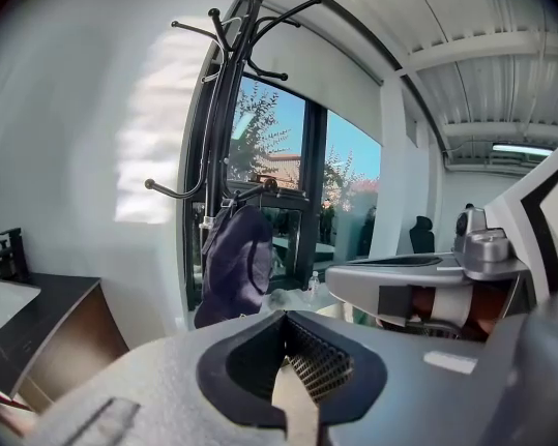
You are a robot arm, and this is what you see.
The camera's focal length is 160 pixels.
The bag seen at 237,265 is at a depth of twenty-one centimetres.
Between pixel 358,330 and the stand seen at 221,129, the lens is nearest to pixel 358,330.
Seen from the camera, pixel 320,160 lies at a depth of one hundred centimetres.
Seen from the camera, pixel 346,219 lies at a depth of one hundred thirty-one centimetres.
